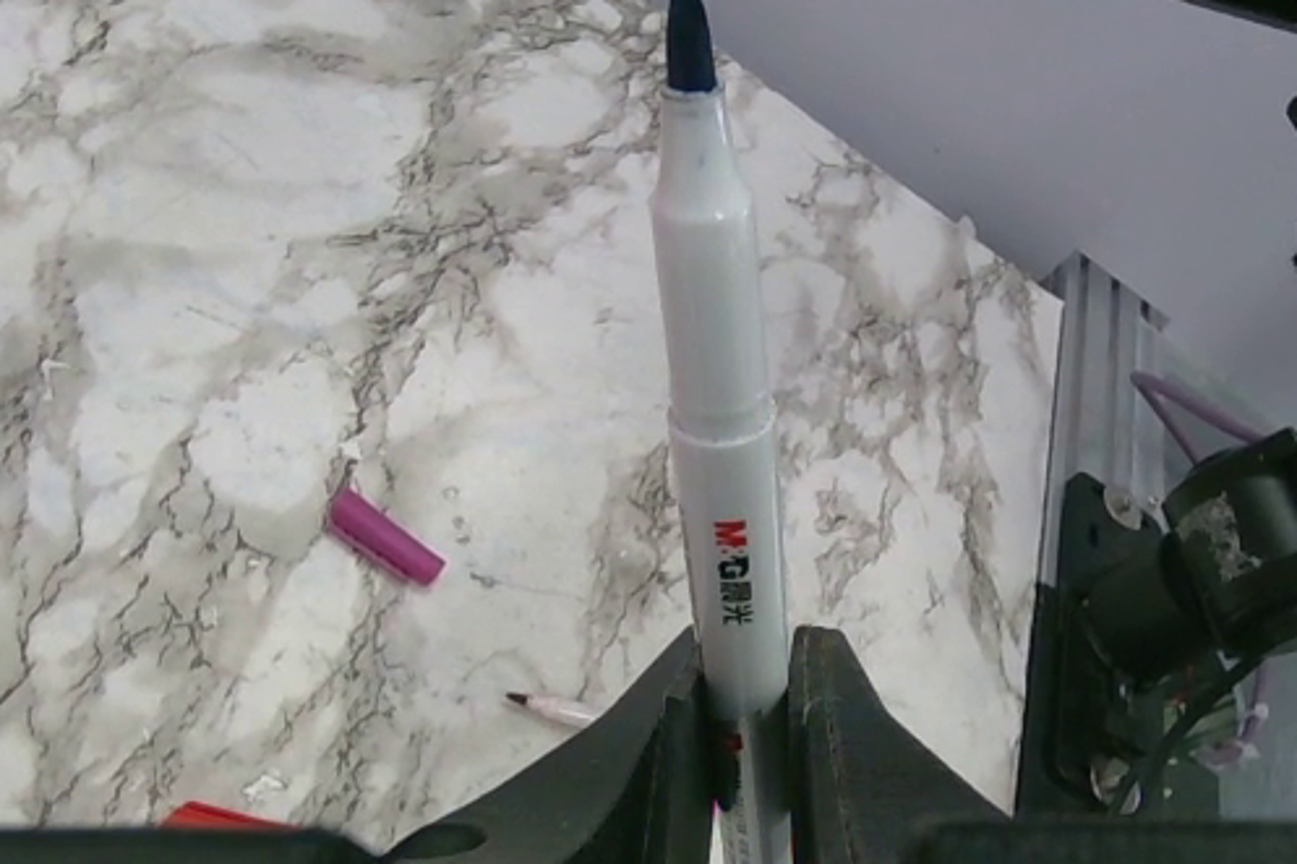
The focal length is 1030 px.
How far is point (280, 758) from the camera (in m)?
0.303
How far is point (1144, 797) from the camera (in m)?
0.491
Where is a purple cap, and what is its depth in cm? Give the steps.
Position in the image: (358, 523)
Edges: (332, 504), (432, 579)
Size in pixels = sqrt((432 - 332)^2 + (579 - 504)^2) = 125 px
Actual size: about 4.1 cm
Depth = focal length * actual size / size in pixels = 1030 * 4.1 / 125 = 33.8 cm
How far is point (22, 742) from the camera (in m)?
0.271
